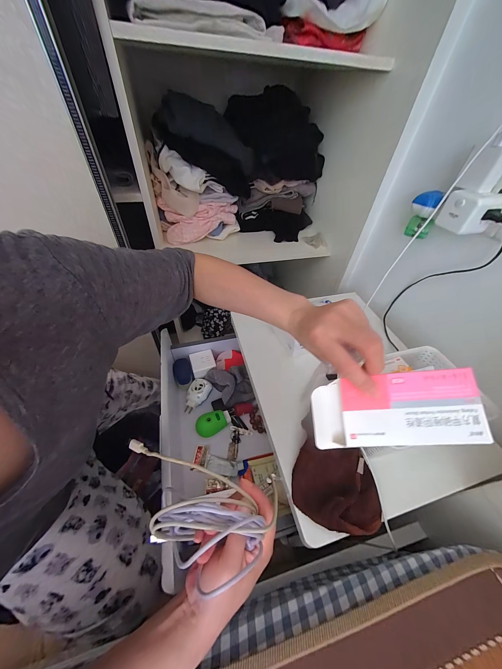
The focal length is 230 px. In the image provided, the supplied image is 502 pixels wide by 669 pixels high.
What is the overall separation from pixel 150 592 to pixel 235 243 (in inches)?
32.56

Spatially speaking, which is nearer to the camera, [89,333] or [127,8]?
[89,333]

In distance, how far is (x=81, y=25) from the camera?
0.345 m

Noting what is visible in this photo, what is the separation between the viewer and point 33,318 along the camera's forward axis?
172 mm

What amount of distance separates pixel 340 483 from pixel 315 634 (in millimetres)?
150

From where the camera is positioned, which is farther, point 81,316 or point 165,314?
point 165,314

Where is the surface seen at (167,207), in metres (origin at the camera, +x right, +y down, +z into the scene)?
(-0.248, -0.381, 0.693)

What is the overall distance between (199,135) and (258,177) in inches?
8.54

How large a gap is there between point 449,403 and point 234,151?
76.6 centimetres

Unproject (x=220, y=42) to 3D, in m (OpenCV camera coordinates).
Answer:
(-0.051, -0.490, 0.390)

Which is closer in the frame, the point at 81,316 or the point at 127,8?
the point at 81,316

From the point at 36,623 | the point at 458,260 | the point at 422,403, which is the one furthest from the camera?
the point at 458,260

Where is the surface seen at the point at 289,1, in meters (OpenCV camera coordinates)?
(0.076, -0.650, 0.455)

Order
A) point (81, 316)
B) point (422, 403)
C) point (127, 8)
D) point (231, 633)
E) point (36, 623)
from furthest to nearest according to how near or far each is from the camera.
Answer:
point (127, 8) > point (36, 623) > point (231, 633) > point (422, 403) > point (81, 316)

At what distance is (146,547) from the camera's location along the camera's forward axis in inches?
15.85

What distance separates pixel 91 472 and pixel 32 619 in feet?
0.685

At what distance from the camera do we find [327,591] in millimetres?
272

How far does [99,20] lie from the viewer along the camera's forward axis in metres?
0.354

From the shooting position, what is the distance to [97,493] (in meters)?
0.465

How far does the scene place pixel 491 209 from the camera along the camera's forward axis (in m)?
0.362

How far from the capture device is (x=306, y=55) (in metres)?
0.433

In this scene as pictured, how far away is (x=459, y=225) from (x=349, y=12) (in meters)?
0.510

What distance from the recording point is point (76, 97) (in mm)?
359
